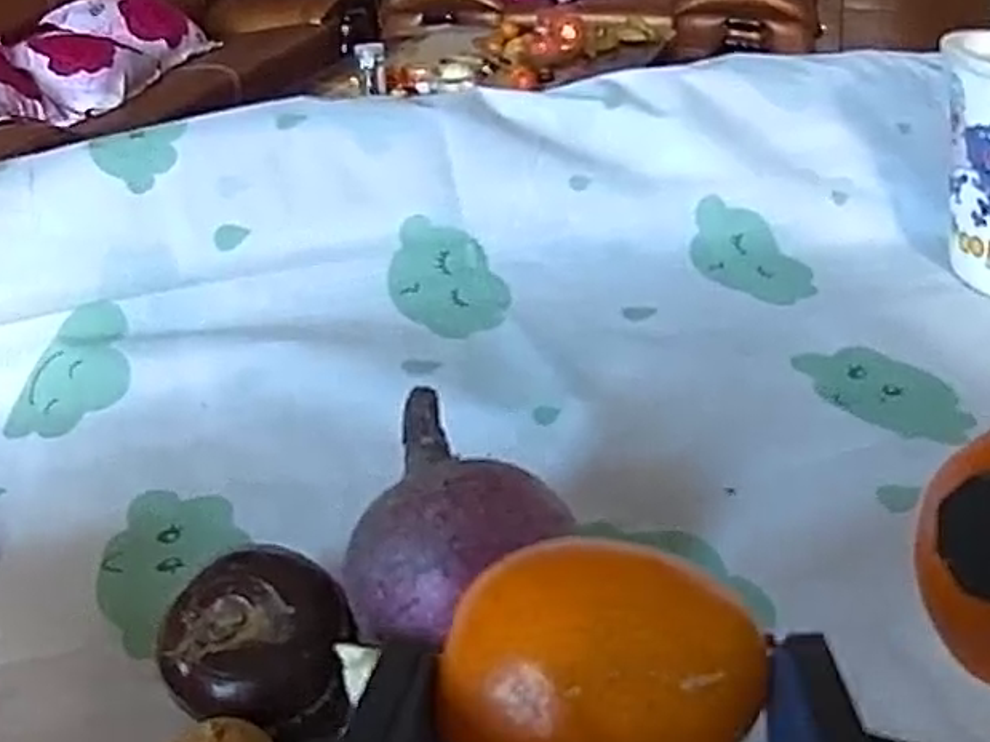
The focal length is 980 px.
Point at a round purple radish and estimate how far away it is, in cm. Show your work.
Position in the image: (450, 515)
Endpoints: (358, 620), (492, 459)
Size in the image = sqrt((492 - 358)^2 + (620 - 459)^2) = 209 px
Physical size: about 4.2 cm
Depth = focal length * physical size / size in the image = 980 * 4.2 / 209 = 19.7 cm
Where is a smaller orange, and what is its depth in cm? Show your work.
Position in the image: (600, 674)
Endpoints: (440, 652), (757, 715)
Size in the image = sqrt((757 - 440)^2 + (715 - 652)^2) = 323 px
Physical size: about 3.8 cm
Depth = focal length * physical size / size in the image = 980 * 3.8 / 323 = 11.5 cm
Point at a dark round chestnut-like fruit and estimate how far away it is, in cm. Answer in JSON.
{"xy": [253, 630], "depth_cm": 18.7}
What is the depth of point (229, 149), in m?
0.367
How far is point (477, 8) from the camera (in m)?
3.148
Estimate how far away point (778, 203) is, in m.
0.406
